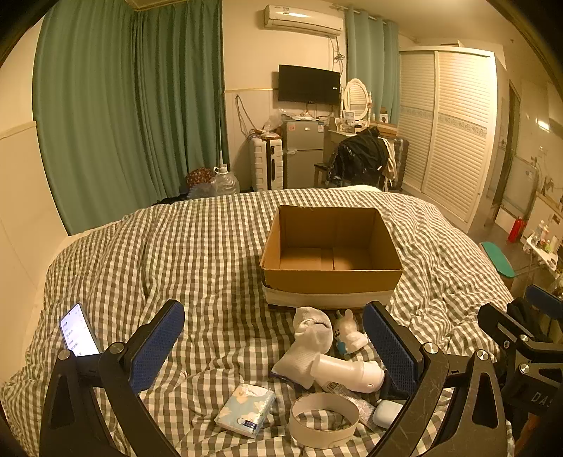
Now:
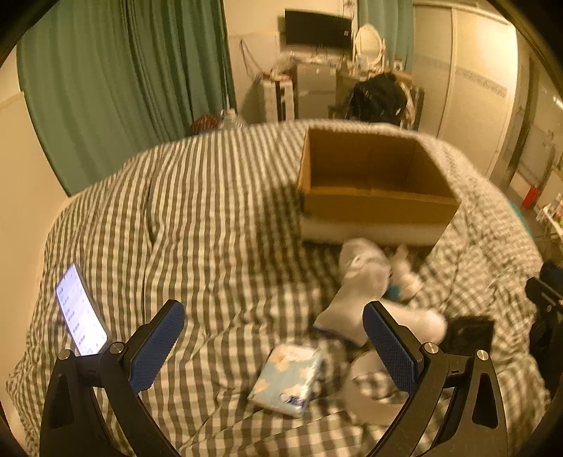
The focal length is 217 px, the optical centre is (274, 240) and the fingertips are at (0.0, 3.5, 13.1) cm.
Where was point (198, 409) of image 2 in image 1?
[176, 428]
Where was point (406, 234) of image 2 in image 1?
[355, 299]
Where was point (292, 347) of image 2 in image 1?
[251, 386]
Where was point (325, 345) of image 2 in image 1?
[279, 387]
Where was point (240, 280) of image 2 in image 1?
[215, 334]
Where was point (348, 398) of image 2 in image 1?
[291, 427]
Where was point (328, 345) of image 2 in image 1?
[281, 387]
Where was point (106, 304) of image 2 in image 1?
[106, 341]
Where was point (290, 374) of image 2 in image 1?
[247, 405]
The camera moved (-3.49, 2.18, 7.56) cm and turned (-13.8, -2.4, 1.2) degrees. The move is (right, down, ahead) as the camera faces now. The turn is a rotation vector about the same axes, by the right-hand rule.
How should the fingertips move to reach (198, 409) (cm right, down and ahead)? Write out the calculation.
Same point in image 1: (176, 428)
Lens distortion: too large to triangulate
Depth by eye ~ 17.0 cm
Right of the camera ~ -8.2 cm
Down from the camera ~ 18.2 cm
Offset = (right, down, depth) - fingertips = (-8.2, 18.2, 17.0) - (0.0, 3.5, 13.1) = (-8.2, 14.7, 3.9) cm
Would the fingertips close on that exact spot? no
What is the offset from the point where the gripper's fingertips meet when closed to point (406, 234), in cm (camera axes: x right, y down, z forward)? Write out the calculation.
Same point in image 1: (355, 299)
Lens distortion: too large to triangulate
Depth by eye ~ 26.5 cm
Right of the camera ~ 18.6 cm
Down from the camera ~ -0.8 cm
Offset = (right, down, depth) - fingertips = (18.6, -0.8, 26.5) - (0.0, 3.5, 13.1) = (18.6, -4.3, 13.4) cm
Would the fingertips close on that exact spot? no
